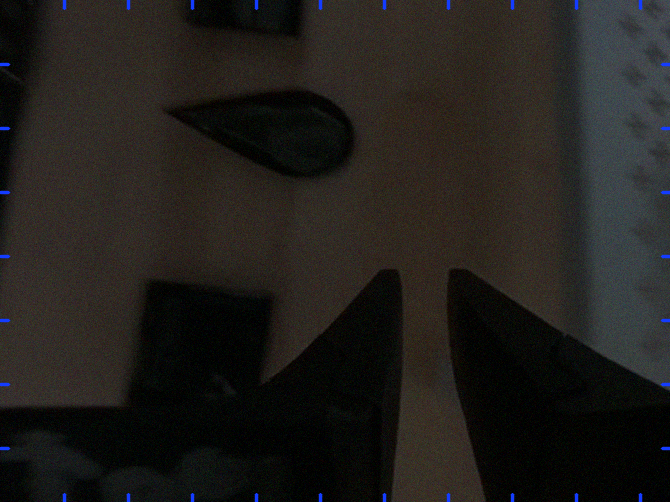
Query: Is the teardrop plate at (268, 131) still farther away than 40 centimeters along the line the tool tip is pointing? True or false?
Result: False.
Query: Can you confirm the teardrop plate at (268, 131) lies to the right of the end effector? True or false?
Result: False.
